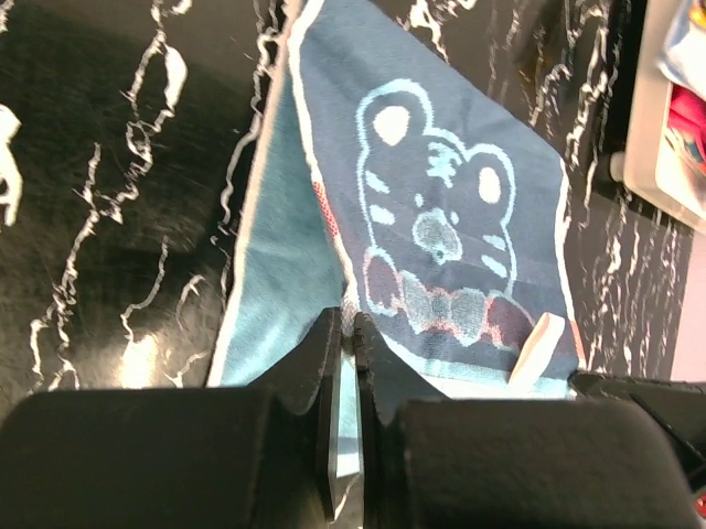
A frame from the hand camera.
depth excess of pixel [545, 60] over pixel [435, 50] - 79 millimetres
pixel [279, 173] depth estimate - 228 millimetres
farthest of the towel near [441, 220] and pixel [316, 106] - The towel near [441, 220]
